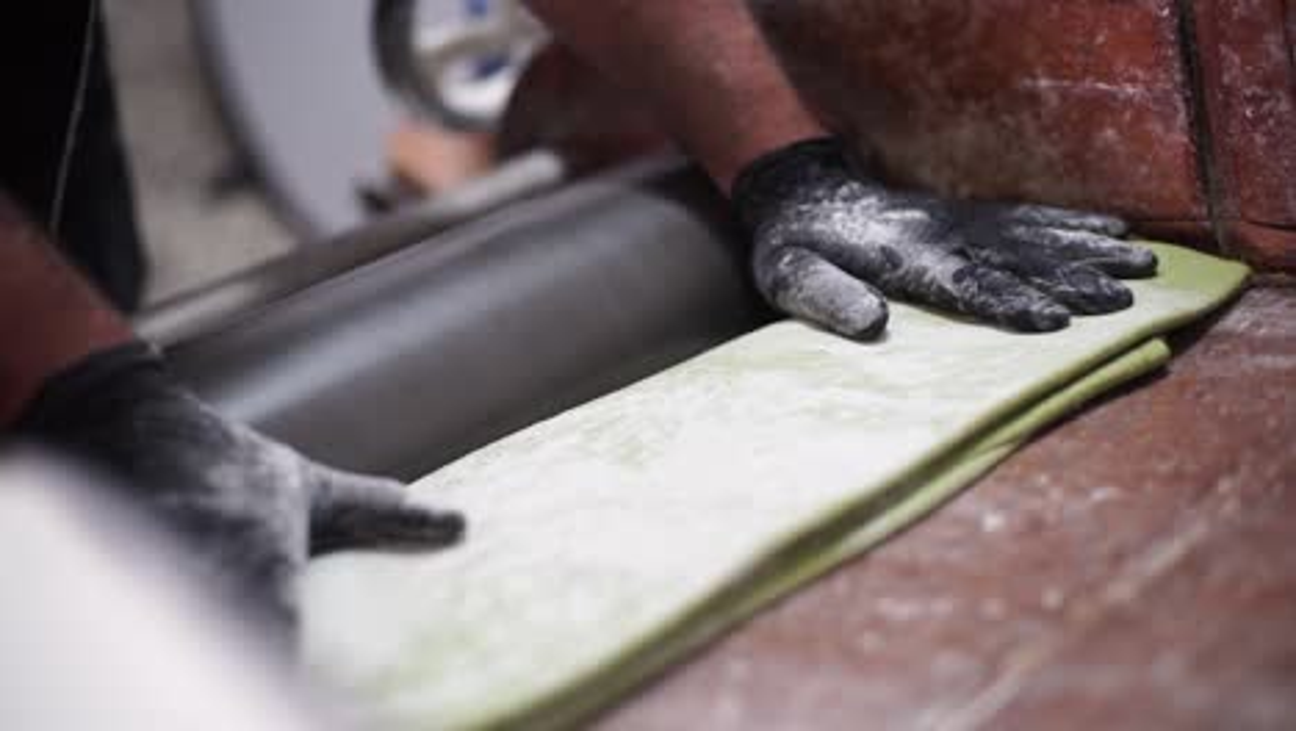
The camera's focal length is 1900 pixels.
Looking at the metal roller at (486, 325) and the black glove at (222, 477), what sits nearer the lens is the black glove.
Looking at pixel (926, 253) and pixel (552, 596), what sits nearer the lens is pixel (552, 596).
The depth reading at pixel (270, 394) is 37.4 in.
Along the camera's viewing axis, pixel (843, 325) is 37.9 in out.
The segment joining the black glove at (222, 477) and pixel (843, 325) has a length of 12.7 in.
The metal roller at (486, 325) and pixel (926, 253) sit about 9.2 in from each other.
